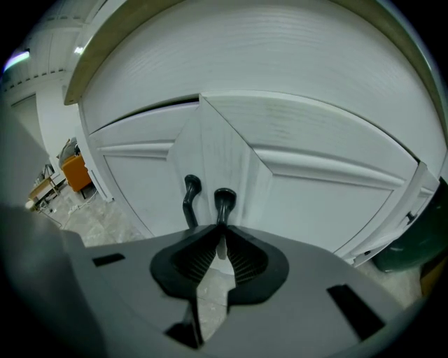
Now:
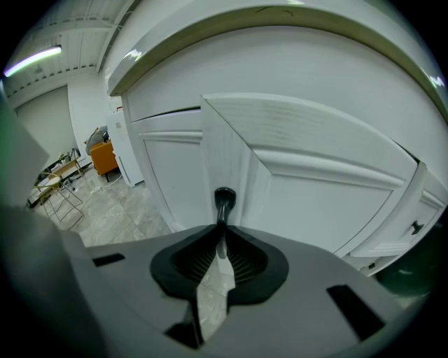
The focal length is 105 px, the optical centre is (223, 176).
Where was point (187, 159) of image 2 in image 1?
[155, 179]
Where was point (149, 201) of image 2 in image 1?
[129, 216]
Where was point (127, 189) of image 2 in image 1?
[105, 204]
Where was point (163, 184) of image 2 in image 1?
[135, 206]
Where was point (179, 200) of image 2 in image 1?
[157, 223]
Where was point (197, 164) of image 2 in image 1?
[168, 186]
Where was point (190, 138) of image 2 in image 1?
[151, 152]
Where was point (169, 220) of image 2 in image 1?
hidden
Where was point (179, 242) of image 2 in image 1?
on the gripper
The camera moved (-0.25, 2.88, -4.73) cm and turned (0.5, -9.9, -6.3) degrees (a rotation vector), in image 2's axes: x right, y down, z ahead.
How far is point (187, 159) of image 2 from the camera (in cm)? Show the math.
In image 1: (155, 179)
Lens distortion: too large to triangulate
Depth ≈ 18.8 cm
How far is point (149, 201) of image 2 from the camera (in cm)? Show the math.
In image 1: (129, 216)
Lens distortion: too large to triangulate
Depth ≈ 85.8 cm
